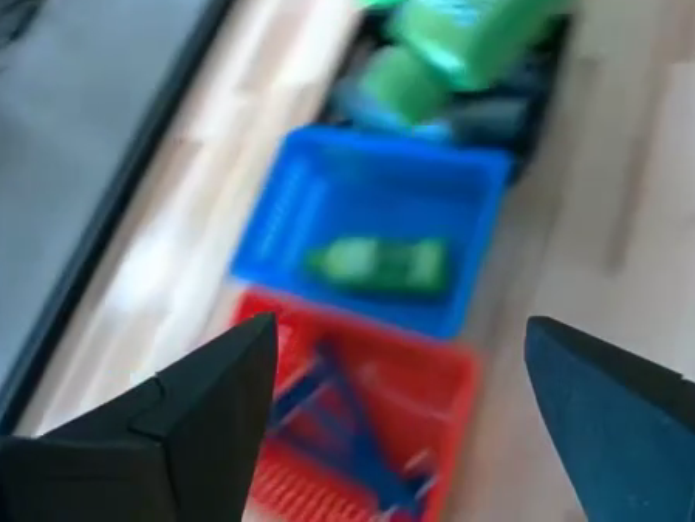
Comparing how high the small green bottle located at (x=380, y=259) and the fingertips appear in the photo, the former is higher.
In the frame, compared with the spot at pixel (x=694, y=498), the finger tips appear higher.
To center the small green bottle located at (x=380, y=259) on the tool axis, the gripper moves 0.1 in right and 2.4 in down.
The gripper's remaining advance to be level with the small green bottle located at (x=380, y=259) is 8.0 in.
